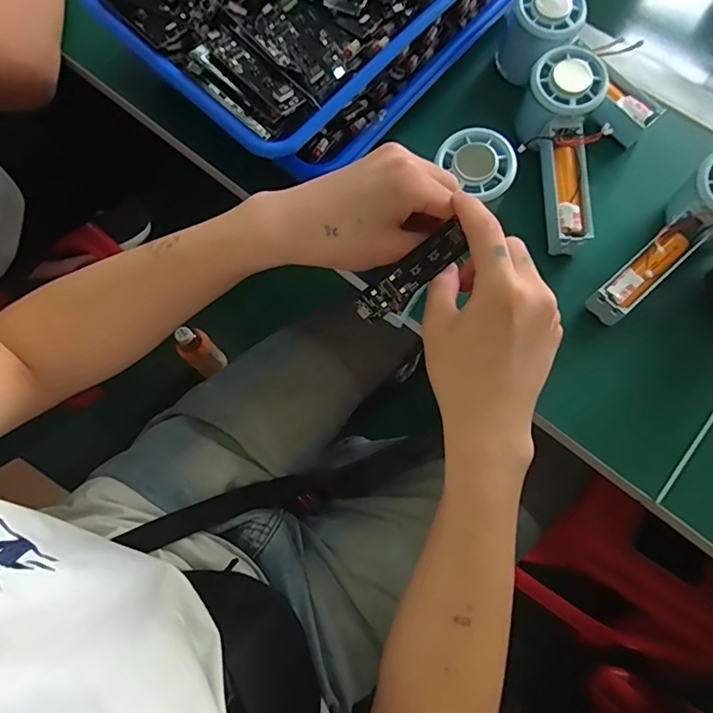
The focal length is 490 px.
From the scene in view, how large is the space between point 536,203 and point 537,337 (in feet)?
0.583

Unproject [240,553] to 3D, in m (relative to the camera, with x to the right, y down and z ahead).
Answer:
(-0.110, 0.187, 0.465)

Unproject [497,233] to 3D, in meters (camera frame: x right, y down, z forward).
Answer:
(0.080, -0.070, 0.278)

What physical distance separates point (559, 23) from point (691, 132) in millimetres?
150

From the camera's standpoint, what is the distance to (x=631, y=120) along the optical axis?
39.9 centimetres

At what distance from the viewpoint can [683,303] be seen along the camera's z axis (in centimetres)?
39.3

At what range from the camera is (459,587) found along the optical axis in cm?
30.1

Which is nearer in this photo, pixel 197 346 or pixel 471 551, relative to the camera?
pixel 471 551

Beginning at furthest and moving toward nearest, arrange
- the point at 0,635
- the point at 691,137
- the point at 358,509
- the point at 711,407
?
1. the point at 358,509
2. the point at 691,137
3. the point at 711,407
4. the point at 0,635

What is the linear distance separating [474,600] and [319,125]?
1.112 ft

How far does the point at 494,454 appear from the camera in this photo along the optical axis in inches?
11.29

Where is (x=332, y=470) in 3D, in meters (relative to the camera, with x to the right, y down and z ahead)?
(-0.035, 0.171, 0.734)

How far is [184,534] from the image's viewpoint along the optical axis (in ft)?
1.424

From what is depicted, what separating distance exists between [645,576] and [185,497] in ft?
1.568

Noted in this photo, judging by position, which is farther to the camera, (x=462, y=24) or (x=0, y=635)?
(x=462, y=24)

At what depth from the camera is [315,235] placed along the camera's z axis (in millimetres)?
305

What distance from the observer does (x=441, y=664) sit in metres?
0.308

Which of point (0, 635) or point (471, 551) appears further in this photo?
point (471, 551)

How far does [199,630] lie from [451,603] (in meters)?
0.182

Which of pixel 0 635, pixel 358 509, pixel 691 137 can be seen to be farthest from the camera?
pixel 358 509

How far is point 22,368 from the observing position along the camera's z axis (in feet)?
1.095

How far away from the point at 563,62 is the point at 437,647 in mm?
425

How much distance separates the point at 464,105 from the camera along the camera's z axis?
44.9 centimetres
